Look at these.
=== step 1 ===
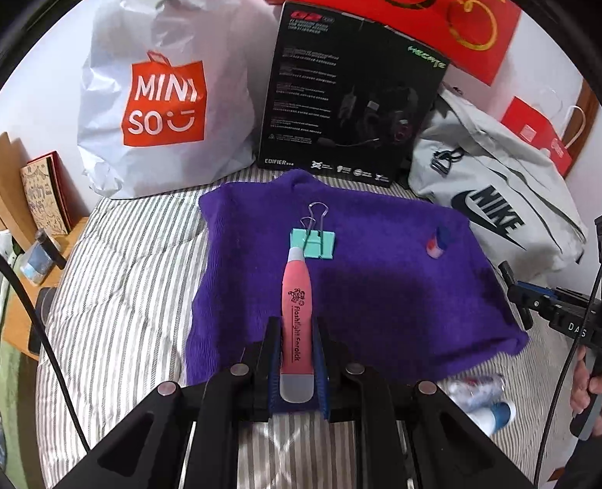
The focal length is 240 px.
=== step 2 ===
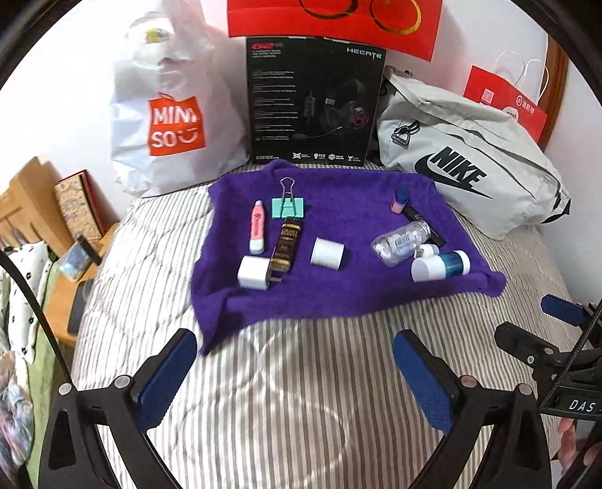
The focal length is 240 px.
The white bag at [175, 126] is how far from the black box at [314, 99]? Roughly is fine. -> Approx. 21cm
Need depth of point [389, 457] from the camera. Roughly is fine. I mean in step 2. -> Approx. 14cm
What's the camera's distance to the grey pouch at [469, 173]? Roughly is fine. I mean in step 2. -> Approx. 30cm
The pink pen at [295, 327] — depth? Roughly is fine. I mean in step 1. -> Approx. 11cm
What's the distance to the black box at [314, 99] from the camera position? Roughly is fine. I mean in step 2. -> Approx. 32cm
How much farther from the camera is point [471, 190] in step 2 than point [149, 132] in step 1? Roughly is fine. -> 14cm
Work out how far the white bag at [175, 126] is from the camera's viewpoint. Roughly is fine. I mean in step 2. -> Approx. 26cm
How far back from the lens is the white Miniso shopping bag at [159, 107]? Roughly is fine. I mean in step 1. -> Approx. 16cm
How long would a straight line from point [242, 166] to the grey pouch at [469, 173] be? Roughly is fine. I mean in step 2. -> Approx. 39cm
